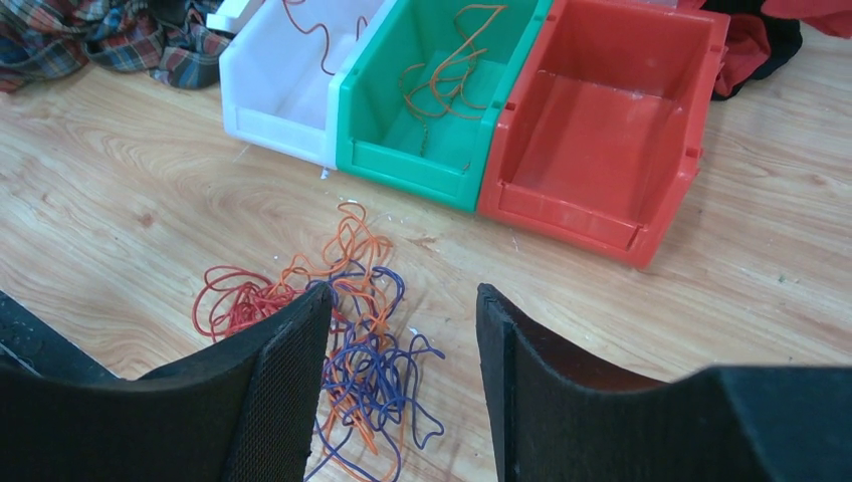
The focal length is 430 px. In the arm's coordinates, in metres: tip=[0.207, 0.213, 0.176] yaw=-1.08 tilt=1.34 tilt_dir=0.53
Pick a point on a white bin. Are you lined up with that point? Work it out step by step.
White bin: at (279, 90)
Spot straight below the gripper: (450, 376)
Gap right in the image ≈ -0.158 m
Gap up in the image ≈ 0.267 m
Image right, in the arm's axes = (cos(yaw), sin(yaw)) = (cos(-1.08), sin(-1.08)) = (0.471, -0.882)
Image up, in the arm's axes = (-sin(yaw), cos(yaw)) = (0.882, 0.471)
Move = gap right × image right + gap up × image up = -0.158 × (0.471, -0.882) + 0.267 × (0.882, 0.471) = (0.161, 0.265) m
Goal = tip + move = (0.207, 0.213) + (0.161, 0.265) = (0.368, 0.478) m
Distance to move = √(0.161² + 0.265²) = 0.310 m
Lined up (within 0.02 m)? 0.310 ≥ 0.02, so no
